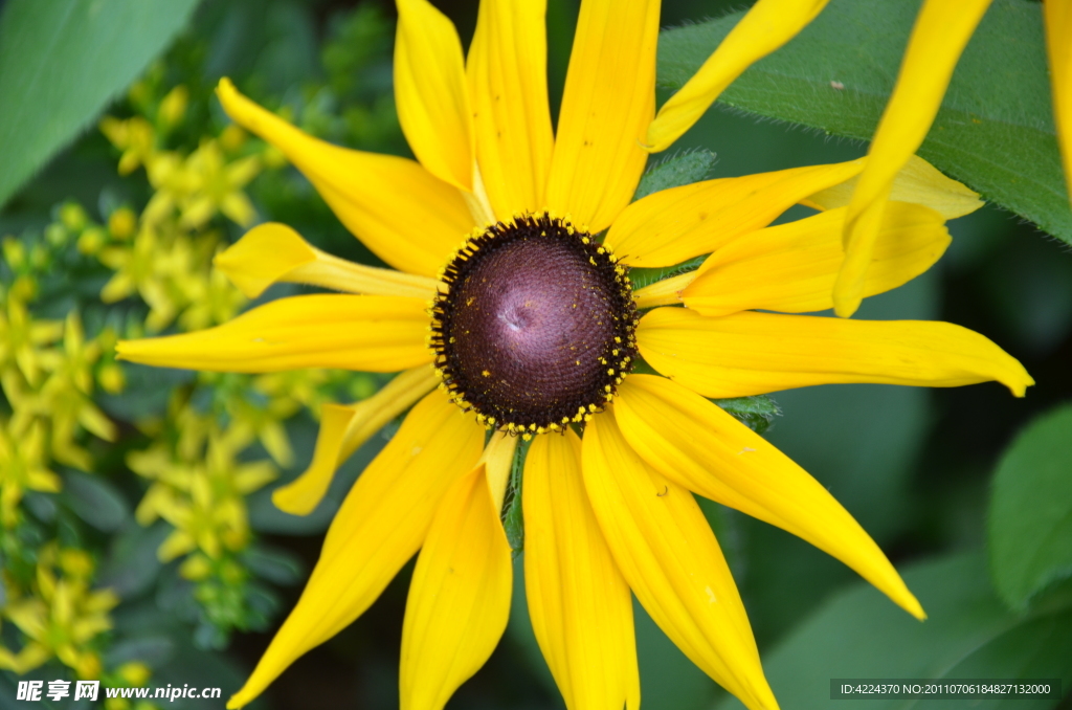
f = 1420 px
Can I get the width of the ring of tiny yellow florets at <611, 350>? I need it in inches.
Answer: 0.7in
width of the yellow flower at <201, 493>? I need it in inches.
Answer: 0.5in
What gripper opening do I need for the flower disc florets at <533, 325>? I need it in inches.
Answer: 0.7in
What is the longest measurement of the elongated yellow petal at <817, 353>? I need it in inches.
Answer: 1.2in
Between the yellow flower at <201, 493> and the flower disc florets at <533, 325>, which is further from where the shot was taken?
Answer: the yellow flower
